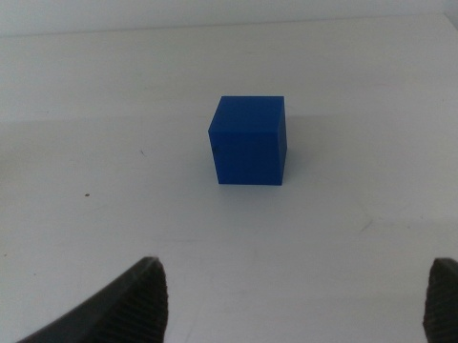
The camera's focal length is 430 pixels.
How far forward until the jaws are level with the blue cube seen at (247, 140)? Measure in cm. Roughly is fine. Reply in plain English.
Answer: The gripper's remaining advance to be level with the blue cube seen at (247, 140) is 20 cm.
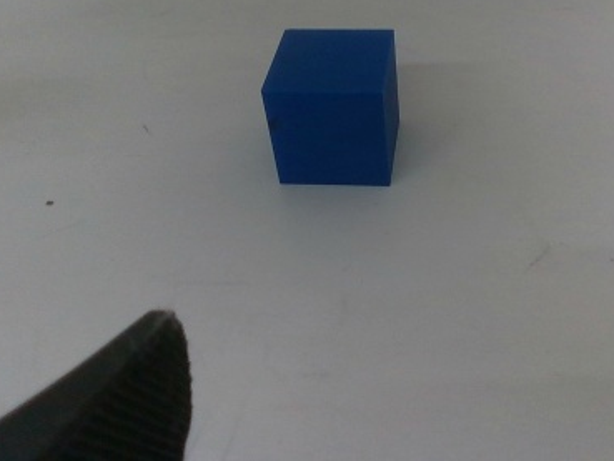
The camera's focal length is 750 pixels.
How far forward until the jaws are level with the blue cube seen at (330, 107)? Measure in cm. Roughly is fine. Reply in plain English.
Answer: The gripper's remaining advance to be level with the blue cube seen at (330, 107) is 20 cm.
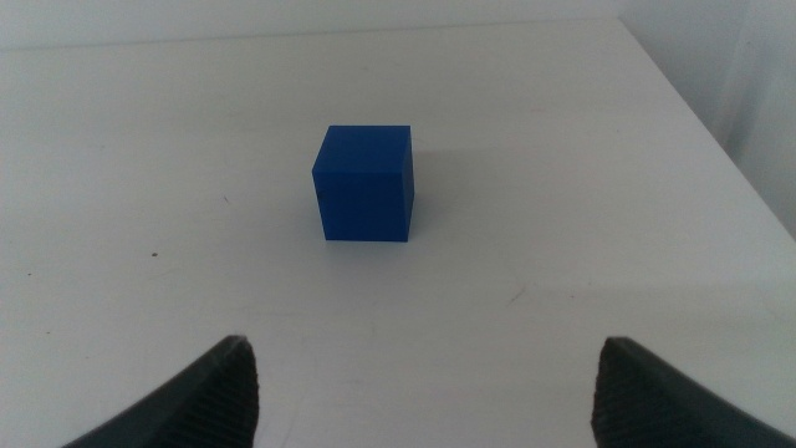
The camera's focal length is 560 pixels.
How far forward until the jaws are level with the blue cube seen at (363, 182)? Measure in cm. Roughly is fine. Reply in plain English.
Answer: The gripper's remaining advance to be level with the blue cube seen at (363, 182) is 20 cm.
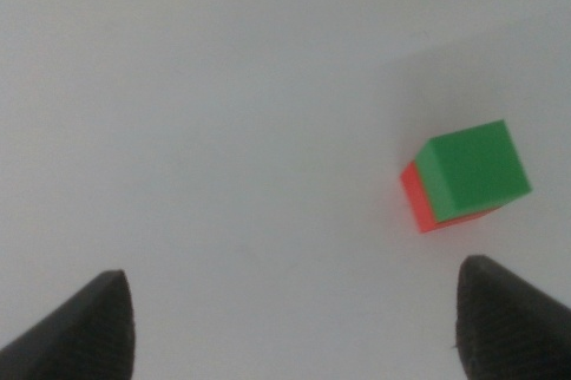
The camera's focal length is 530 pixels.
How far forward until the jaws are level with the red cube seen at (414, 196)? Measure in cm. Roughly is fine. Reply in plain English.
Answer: The gripper's remaining advance to be level with the red cube seen at (414, 196) is 26 cm.
